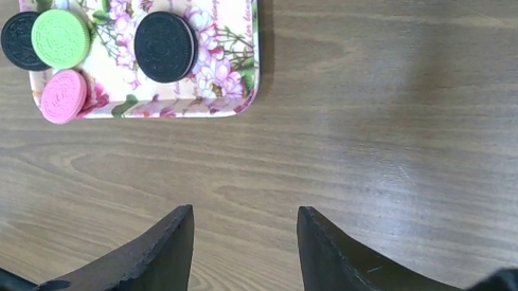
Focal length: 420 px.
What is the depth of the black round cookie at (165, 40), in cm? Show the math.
True size ~ 4.4 cm
Edge pixels: (165, 12), (165, 82)
Size in pixels = 82 - 12 = 70 px
Distance from the camera = focal length * true size / size in pixels = 420 * 4.4 / 70 = 26.4 cm
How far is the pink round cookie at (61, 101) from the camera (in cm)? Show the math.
True size ~ 4.3 cm
Edge pixels: (53, 122), (74, 70)
Size in pixels = sqrt((74 - 53)**2 + (122 - 70)**2) = 56 px
Distance from the camera = focal length * true size / size in pixels = 420 * 4.3 / 56 = 32.2 cm
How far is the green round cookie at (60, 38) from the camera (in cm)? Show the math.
True size ~ 4.4 cm
Edge pixels: (60, 10), (60, 69)
Size in pixels = 69 - 10 = 59 px
Distance from the camera = focal length * true size / size in pixels = 420 * 4.4 / 59 = 31.3 cm
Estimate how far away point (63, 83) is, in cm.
32.6
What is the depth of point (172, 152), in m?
0.30
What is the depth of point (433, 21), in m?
0.21
